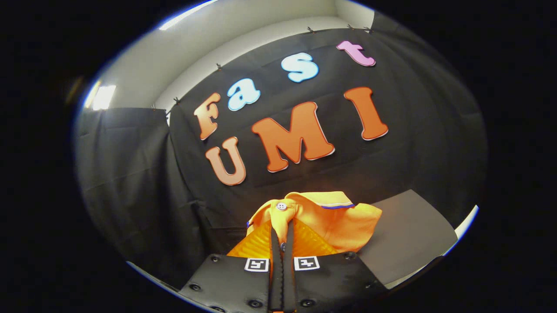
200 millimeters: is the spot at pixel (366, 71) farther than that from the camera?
yes
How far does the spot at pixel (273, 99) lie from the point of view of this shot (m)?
Around 0.757 meters.
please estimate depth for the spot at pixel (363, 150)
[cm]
Maybe 66.7 centimeters.
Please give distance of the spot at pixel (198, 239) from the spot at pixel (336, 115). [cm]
The distance is about 142.1 centimeters.
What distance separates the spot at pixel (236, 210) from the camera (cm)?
Its depth is about 98.7 centimeters.
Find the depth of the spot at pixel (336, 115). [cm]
That's 67.4 centimeters.
